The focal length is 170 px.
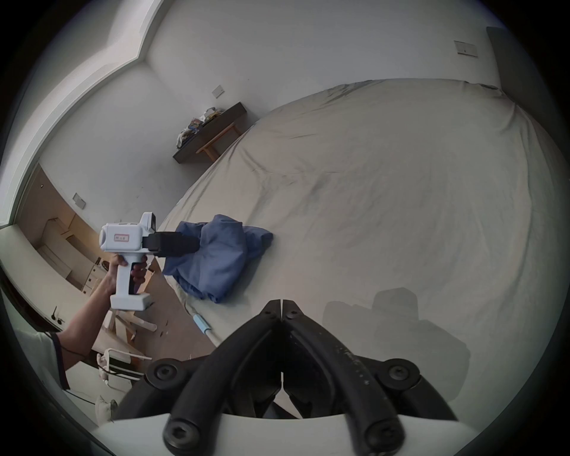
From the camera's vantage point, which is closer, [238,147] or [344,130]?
[344,130]

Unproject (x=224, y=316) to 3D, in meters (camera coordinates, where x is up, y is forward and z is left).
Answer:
(-0.151, 0.253, 0.105)

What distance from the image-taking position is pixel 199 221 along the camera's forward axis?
532 millimetres

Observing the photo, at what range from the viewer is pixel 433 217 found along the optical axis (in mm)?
178

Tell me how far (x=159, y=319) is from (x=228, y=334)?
1.58 m

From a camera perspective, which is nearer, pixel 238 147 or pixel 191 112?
pixel 238 147

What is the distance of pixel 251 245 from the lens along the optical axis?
0.965ft

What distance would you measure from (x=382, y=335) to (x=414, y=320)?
3.9cm

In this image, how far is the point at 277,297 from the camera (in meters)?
0.23

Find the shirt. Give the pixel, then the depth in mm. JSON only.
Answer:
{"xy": [221, 259], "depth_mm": 267}

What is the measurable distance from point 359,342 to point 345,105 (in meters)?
0.83

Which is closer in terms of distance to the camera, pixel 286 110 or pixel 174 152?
pixel 286 110

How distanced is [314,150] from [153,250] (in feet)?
1.51

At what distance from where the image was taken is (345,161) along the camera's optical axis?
1.120ft

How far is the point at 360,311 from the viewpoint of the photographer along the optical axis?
16.8 centimetres

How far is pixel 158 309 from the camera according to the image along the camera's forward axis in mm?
1252

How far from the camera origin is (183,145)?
1448mm

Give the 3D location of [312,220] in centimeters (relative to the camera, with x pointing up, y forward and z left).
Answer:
(1.3, 28.5, -4.6)
